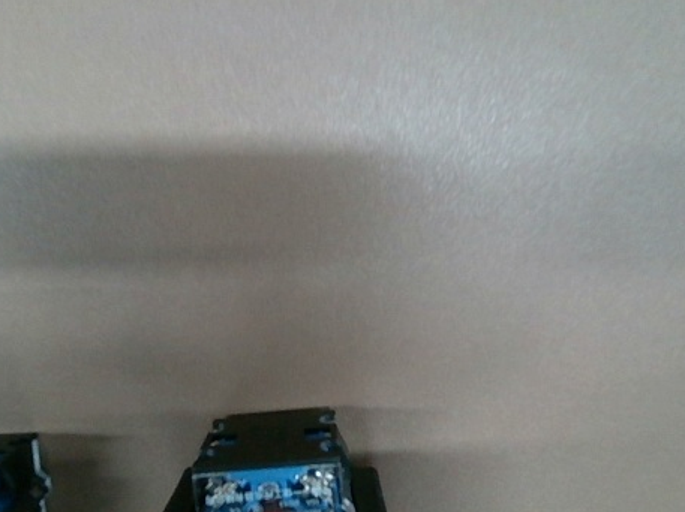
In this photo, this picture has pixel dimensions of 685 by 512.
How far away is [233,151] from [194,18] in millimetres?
32

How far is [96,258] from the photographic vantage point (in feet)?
0.472

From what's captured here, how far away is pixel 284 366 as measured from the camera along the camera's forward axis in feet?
0.493

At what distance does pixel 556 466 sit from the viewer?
0.518 feet

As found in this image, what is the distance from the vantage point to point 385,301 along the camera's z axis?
0.488ft

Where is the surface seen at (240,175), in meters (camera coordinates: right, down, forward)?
(-0.025, -0.020, 0.143)

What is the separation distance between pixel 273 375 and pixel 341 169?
5.6 centimetres

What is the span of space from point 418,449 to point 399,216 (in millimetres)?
63

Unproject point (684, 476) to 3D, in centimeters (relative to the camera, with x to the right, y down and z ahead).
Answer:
(9.5, 6.1, 16.0)

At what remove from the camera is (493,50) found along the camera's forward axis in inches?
5.56

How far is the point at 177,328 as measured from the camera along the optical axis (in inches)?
5.80

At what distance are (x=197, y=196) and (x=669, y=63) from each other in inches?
4.66

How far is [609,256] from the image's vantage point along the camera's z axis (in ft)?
0.491

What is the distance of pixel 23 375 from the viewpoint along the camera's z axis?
147 mm

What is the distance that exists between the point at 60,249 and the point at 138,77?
0.154ft

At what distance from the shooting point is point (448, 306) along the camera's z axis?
150 mm

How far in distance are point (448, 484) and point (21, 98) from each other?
0.485 feet

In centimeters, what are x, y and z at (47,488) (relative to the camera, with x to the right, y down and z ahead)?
(-8.1, 6.4, 15.1)
